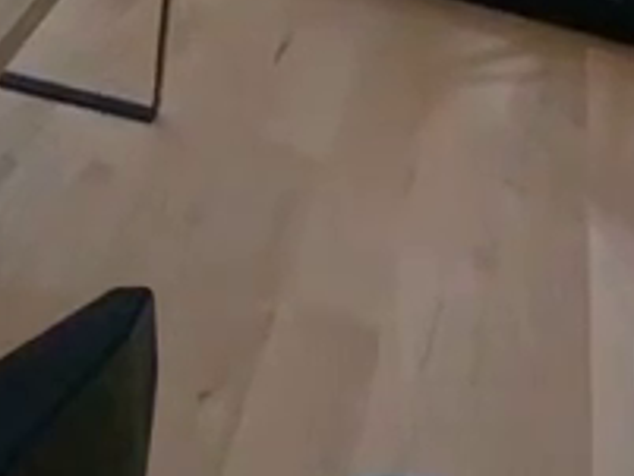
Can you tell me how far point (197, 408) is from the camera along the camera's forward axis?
373 millimetres

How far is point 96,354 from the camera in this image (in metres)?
0.088

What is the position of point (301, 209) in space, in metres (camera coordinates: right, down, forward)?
(-0.007, -0.013, 0.463)

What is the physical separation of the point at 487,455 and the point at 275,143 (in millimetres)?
188

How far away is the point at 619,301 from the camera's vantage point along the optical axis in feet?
1.505

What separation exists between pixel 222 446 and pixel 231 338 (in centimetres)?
5.0

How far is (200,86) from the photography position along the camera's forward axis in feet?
1.706

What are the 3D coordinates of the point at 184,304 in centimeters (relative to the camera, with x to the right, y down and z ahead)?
(-5.3, 2.6, 40.8)

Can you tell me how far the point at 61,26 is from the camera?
535 millimetres

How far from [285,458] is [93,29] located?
0.277 metres

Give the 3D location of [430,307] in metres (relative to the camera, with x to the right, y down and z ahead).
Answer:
(0.047, 0.028, 0.433)

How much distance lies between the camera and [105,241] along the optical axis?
427mm

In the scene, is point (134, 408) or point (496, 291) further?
point (496, 291)

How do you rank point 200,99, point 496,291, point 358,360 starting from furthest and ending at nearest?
point 200,99 → point 496,291 → point 358,360

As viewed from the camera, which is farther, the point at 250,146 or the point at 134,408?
the point at 250,146

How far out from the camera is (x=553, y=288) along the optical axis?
45.8 cm

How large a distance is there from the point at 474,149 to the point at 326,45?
11.0 centimetres

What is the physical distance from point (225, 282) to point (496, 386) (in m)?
0.116

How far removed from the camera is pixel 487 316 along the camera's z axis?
0.436m

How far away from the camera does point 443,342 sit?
42.0cm

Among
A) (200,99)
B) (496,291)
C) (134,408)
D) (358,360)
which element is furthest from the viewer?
(200,99)

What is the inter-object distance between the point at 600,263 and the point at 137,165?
218 mm
